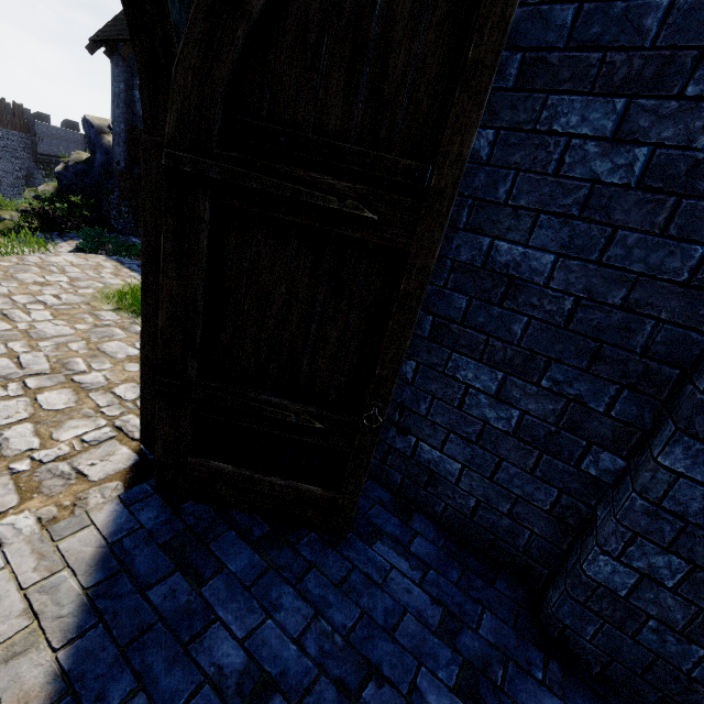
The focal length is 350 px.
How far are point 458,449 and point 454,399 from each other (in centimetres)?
37

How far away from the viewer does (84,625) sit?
1661 mm

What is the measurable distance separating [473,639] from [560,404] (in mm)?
1445

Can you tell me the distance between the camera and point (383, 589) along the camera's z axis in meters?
2.16

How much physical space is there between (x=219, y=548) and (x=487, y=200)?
2.66 m

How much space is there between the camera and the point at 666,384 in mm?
1803

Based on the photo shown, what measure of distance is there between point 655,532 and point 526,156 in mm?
2036

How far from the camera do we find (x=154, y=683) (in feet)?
5.04

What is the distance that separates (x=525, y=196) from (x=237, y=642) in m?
2.80

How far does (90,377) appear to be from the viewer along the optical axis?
3.44 meters

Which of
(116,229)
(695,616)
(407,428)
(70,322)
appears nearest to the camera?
(695,616)

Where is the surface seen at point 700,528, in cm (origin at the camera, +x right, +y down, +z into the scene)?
(158, 80, 160)

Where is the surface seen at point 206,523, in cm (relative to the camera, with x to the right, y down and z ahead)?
(-95, 111, 229)

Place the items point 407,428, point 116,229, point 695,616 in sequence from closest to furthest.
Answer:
point 695,616
point 407,428
point 116,229

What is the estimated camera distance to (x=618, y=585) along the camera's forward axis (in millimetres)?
1829

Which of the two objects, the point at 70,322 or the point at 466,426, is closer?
the point at 466,426

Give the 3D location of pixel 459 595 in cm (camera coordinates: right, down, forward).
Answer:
(68, 155, 224)

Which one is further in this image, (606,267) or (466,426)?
(466,426)

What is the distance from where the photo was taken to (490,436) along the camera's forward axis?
237 centimetres

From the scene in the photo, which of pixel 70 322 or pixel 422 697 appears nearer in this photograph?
pixel 422 697

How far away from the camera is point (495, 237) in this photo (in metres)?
2.12

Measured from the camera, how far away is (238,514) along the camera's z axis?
240 cm

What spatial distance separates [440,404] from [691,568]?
1443 millimetres
